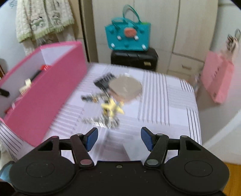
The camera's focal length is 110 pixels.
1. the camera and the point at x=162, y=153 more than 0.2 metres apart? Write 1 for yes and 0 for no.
0
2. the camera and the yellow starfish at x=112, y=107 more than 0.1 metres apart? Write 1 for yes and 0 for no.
1
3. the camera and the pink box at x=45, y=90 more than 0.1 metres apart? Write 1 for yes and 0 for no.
1
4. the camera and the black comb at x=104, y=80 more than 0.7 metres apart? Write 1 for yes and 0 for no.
0
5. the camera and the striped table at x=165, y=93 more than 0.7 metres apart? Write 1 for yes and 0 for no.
0
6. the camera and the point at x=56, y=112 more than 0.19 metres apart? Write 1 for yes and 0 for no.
1
